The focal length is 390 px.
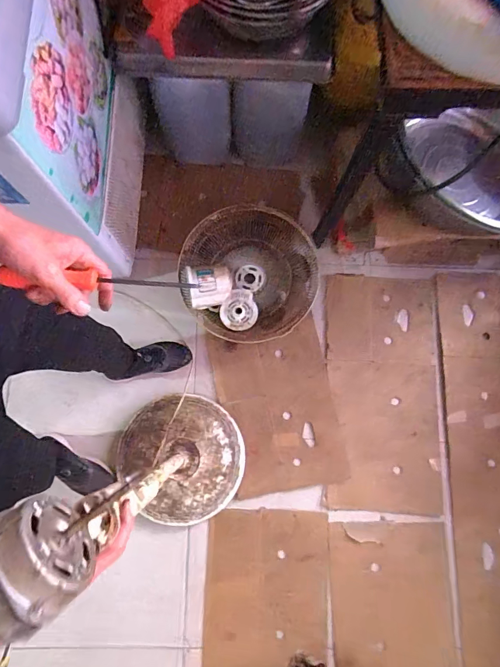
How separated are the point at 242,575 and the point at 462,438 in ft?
2.560

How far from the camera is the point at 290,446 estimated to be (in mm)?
1204

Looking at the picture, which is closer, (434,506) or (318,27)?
(318,27)

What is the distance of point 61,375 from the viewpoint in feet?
3.971

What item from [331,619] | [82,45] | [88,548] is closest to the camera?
[88,548]

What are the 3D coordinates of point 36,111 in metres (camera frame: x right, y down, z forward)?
(-0.374, -0.390, 0.681)

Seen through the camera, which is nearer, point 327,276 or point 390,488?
point 390,488

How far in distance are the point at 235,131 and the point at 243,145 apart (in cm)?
5.0

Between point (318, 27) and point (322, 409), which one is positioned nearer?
point (318, 27)

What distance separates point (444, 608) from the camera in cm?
114.0

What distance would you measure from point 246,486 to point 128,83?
1.200 meters

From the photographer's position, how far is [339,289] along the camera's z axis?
1.305m

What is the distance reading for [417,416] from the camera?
1214 millimetres

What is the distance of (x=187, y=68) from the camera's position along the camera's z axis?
1008mm

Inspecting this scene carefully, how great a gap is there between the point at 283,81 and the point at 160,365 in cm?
86.4

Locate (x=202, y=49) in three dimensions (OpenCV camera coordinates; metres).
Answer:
(-0.118, -0.705, 0.964)

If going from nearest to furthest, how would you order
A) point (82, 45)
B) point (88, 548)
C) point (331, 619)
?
point (88, 548) < point (82, 45) < point (331, 619)

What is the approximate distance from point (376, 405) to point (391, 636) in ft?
2.145

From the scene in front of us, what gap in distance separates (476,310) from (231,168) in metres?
0.934

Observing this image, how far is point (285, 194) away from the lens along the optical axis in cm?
132.0

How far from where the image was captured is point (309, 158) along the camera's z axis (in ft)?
3.991

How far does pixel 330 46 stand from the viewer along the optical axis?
3.036 feet

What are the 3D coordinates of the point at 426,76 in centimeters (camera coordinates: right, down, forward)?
(29.4, -42.7, 64.7)
